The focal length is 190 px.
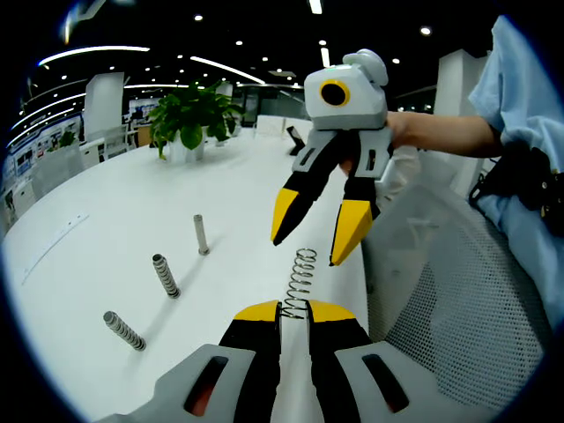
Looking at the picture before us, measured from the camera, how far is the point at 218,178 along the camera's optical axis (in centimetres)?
49.1

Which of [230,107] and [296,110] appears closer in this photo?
[230,107]

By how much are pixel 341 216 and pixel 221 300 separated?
0.159 m

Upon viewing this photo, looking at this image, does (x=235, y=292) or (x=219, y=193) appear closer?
(x=235, y=292)

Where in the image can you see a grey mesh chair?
(459, 291)

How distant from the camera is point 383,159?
0.456 feet

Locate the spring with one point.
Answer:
[300, 275]

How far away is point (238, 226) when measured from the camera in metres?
0.311

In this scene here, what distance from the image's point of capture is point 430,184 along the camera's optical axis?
0.230 metres

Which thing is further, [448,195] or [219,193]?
[219,193]

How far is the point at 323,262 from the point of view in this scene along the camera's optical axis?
0.263 m

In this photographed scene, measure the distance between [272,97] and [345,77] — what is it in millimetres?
6038

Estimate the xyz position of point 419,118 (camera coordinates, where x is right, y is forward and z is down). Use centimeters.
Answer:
(19.1, 19.7, -13.9)

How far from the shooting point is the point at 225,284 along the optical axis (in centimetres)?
20.7

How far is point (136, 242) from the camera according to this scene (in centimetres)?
22.7

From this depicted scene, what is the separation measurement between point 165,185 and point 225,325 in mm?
416

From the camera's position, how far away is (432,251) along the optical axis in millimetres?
194

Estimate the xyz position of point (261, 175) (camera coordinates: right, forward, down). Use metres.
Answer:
(-0.083, 0.541, -0.112)

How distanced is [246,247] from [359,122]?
0.728 ft
